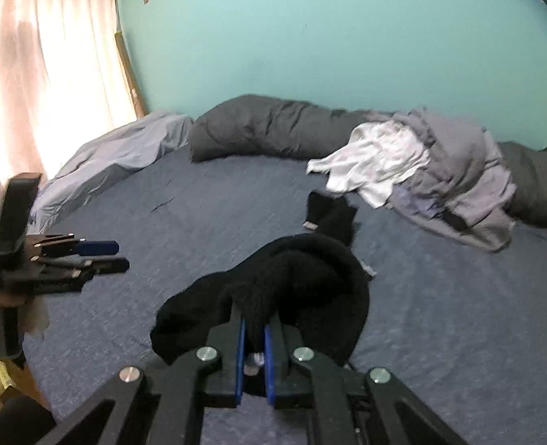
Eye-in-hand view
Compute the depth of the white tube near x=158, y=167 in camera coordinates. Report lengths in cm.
I can't tell, because I don't see any white tube.
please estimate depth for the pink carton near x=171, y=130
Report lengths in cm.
I can't find the pink carton in this picture.
From where this photo was taken, how far away is pixel x=158, y=383? Report lengths in cm.
6cm
